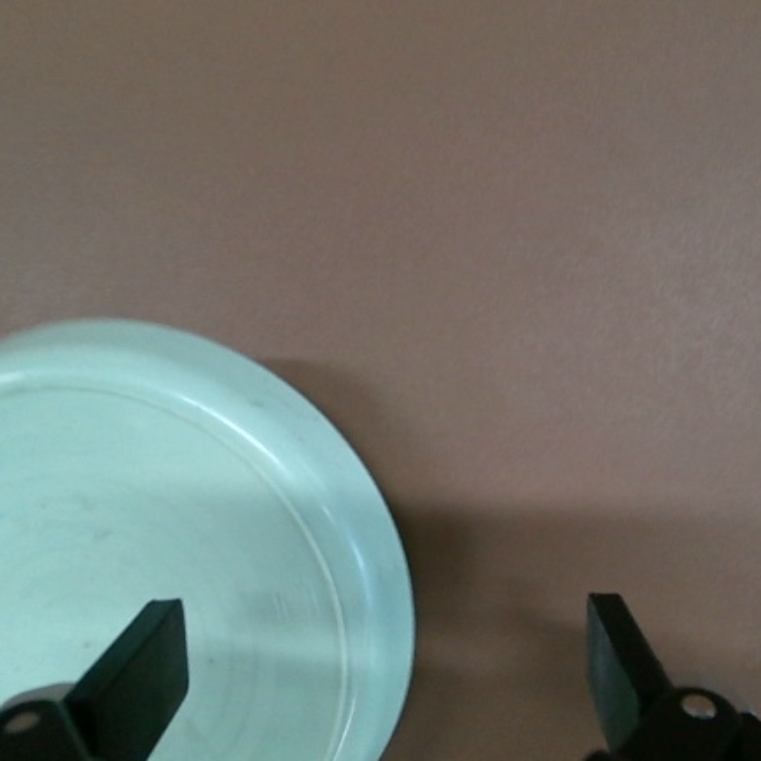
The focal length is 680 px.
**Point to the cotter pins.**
The camera can't see the cotter pins from here.

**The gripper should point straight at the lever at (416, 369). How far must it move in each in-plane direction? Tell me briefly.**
I can't spot any lever.

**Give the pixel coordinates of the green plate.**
(114, 522)

